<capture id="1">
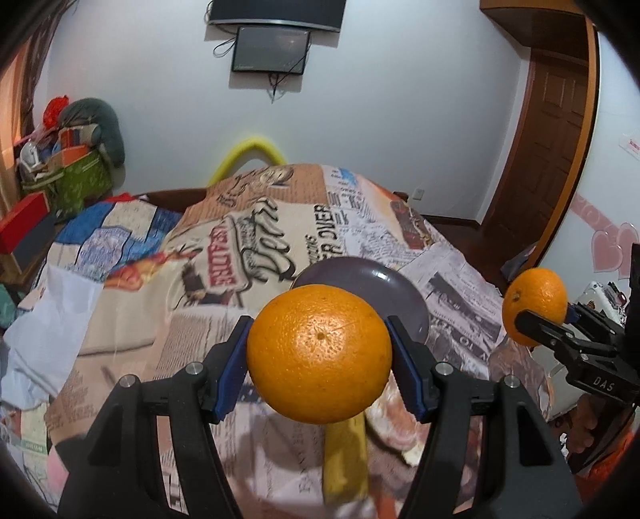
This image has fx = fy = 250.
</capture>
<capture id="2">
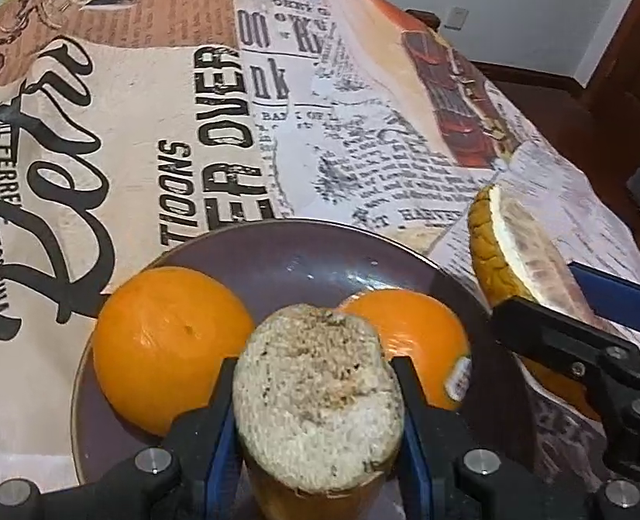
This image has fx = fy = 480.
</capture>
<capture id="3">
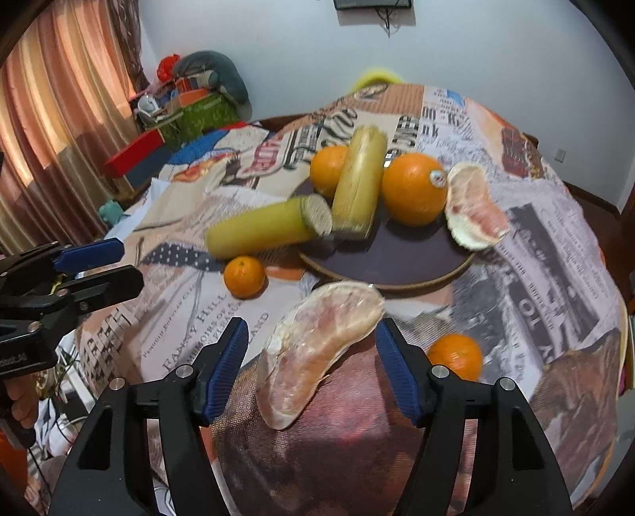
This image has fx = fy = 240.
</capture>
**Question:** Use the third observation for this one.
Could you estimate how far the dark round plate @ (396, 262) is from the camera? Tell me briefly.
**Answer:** It's roughly 191 mm from the lens.

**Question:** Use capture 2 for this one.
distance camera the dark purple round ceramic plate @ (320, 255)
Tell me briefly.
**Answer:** Estimated at 231 mm.

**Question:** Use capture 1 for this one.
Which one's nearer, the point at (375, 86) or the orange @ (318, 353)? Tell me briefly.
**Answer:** It looks like the orange @ (318, 353) is nearer.

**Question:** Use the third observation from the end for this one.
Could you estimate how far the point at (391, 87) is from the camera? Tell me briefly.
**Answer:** That's 1250 mm.

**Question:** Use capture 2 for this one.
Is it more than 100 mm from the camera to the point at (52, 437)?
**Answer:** Yep.

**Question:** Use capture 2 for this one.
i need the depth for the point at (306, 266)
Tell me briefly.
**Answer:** About 227 mm.

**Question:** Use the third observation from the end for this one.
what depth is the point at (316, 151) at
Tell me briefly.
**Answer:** 1445 mm from the camera.

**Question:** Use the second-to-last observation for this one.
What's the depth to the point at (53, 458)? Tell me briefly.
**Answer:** Approximately 153 mm.

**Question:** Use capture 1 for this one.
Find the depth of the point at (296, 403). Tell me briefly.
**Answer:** Its depth is about 78 mm.

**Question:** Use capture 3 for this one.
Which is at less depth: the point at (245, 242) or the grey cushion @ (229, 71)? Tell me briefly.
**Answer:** The point at (245, 242) is nearer the lens.

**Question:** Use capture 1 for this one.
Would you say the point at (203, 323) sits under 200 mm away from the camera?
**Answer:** Nope.

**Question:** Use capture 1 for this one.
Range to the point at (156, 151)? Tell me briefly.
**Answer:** Estimated at 1154 mm.

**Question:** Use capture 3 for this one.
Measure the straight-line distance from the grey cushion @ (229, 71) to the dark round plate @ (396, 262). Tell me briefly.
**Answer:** About 1662 mm, straight-line.

